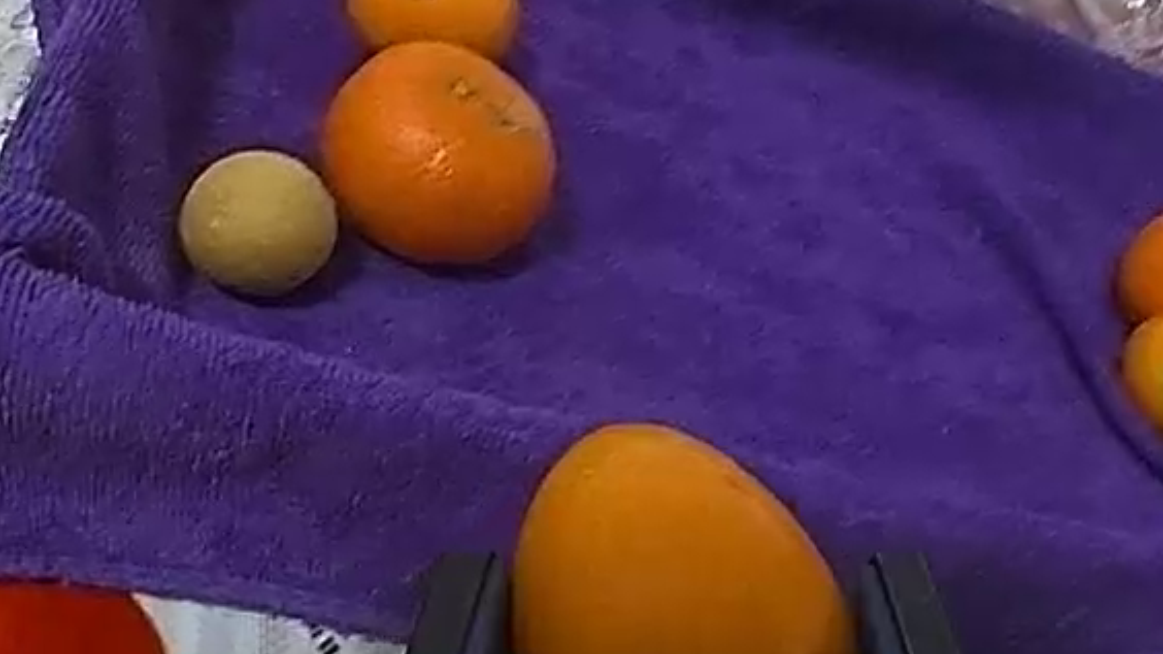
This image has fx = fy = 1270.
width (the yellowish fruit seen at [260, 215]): 25 millimeters.
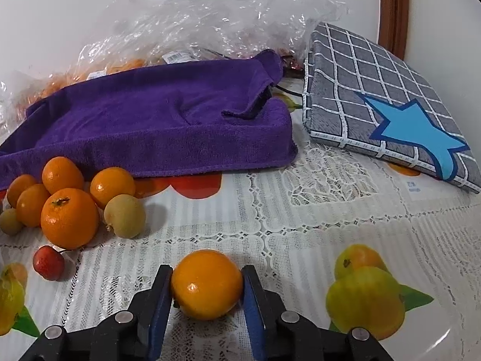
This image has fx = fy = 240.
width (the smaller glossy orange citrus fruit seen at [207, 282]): 31 millimeters.
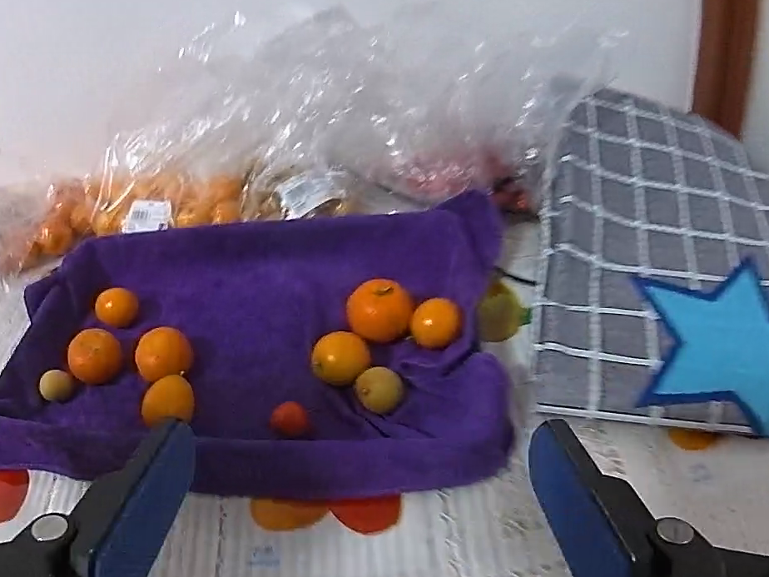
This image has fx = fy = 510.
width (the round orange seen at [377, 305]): 42 millimeters.
